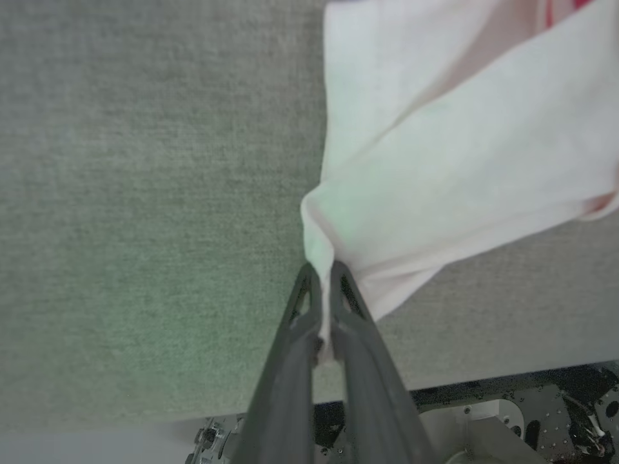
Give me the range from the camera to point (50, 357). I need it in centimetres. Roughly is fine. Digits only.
12
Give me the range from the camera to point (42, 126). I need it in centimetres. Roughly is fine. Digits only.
9
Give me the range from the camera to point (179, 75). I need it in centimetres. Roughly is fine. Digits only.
9
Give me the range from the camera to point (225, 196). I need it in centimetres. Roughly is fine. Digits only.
10
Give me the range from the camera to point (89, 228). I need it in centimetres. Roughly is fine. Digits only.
10
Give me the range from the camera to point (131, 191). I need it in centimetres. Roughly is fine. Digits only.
10
